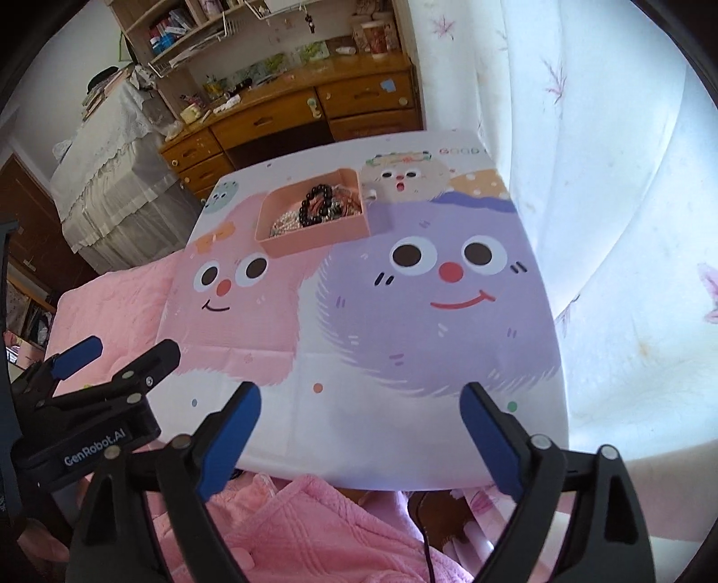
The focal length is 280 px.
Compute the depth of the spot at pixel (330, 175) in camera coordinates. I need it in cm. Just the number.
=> 43.6
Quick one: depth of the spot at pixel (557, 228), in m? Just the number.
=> 0.252
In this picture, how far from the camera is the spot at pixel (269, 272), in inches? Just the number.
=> 16.7
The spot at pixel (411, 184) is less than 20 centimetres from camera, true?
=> no
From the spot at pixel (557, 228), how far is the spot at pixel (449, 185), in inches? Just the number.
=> 8.7
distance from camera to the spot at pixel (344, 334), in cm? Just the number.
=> 34.7
